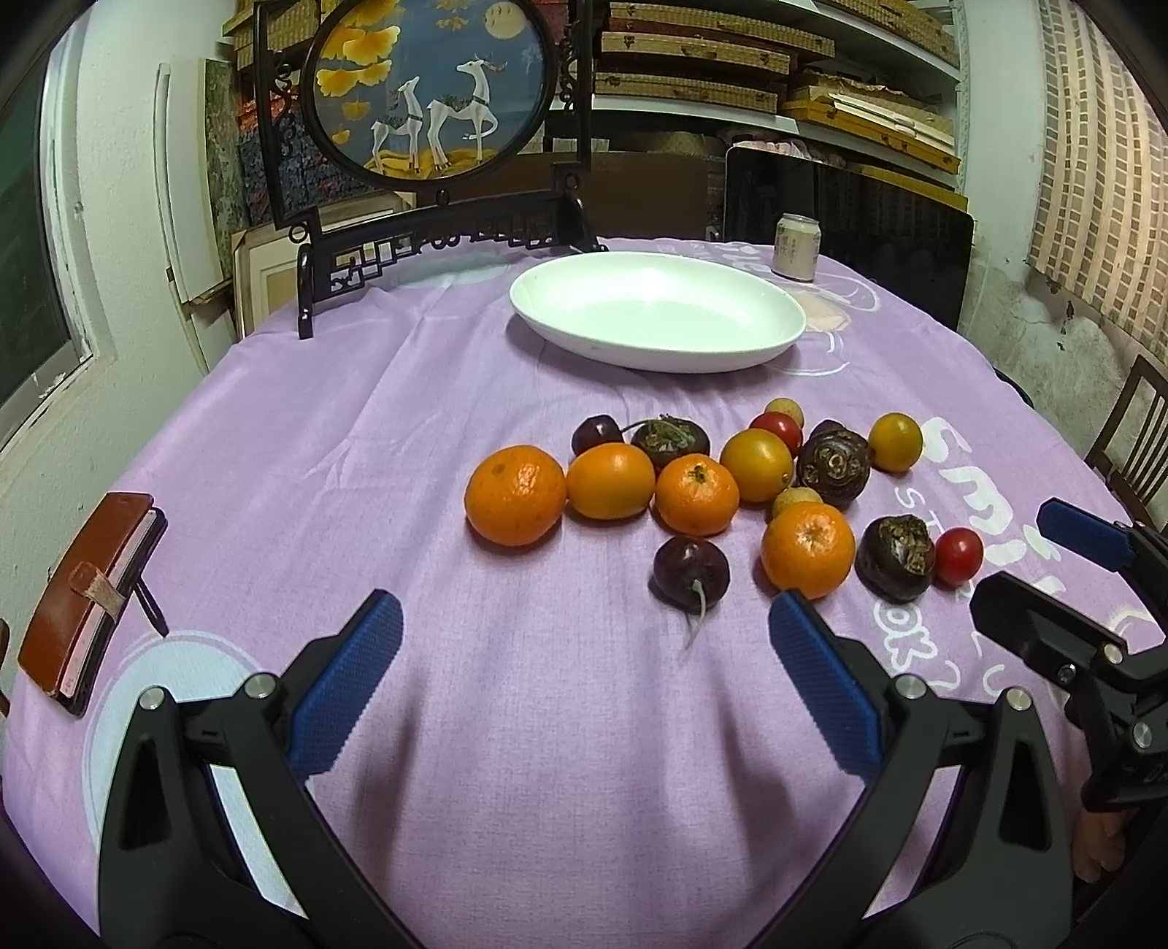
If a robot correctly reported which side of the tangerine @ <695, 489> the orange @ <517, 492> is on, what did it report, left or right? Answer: Left
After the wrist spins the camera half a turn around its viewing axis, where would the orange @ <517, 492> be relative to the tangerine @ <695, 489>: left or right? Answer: Right
